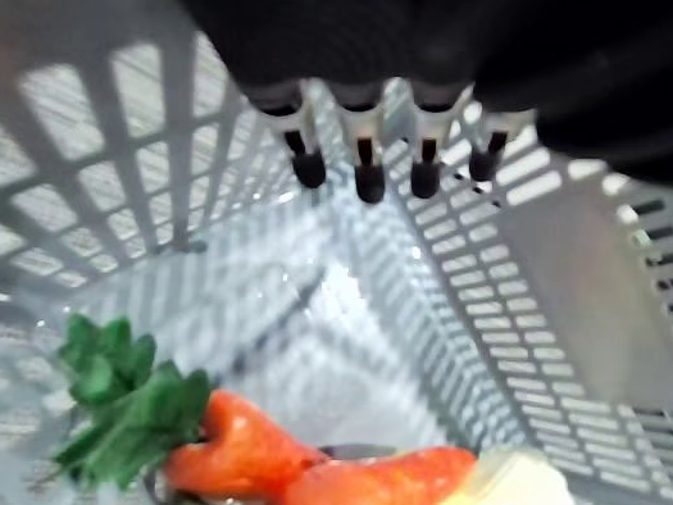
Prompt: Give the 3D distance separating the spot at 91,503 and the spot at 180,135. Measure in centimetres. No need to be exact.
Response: They're about 13 centimetres apart.

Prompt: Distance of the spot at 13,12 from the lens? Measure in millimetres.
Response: Looks like 80 millimetres.

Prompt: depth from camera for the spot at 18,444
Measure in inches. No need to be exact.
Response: Close to 6 inches.

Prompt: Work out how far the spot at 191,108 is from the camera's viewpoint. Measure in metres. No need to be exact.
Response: 0.13 metres.

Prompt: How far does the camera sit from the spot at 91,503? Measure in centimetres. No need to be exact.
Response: I'd say 15 centimetres.

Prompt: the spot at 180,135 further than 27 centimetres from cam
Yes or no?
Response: no

